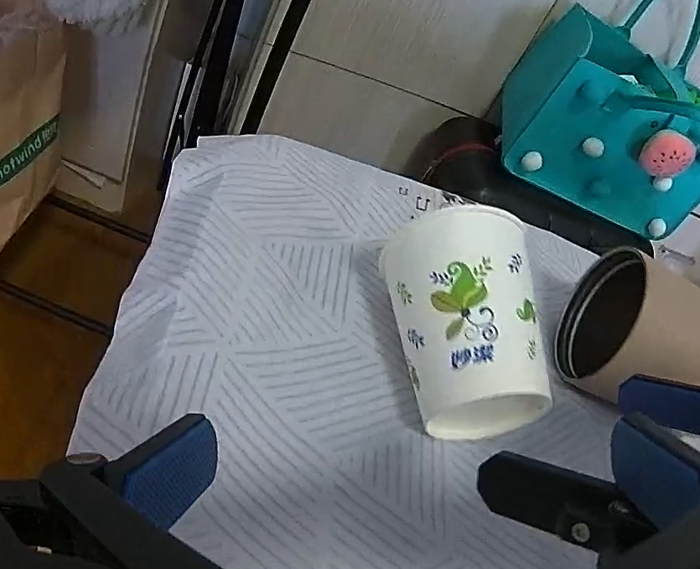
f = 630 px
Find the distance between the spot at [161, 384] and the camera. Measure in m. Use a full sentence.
As far as I can tell, the spot at [161, 384] is 0.219 m from the camera.

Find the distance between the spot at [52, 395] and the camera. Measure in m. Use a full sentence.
As far as I can tell, the spot at [52, 395] is 0.909 m from the camera.

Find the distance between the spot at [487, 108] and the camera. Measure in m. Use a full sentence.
As far as I can tell, the spot at [487, 108] is 0.905 m from the camera.

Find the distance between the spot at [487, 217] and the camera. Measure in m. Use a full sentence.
As far as I can tell, the spot at [487, 217] is 0.256 m from the camera.

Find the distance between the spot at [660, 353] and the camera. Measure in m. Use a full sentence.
As far as I can tell, the spot at [660, 353] is 0.265 m from the camera.

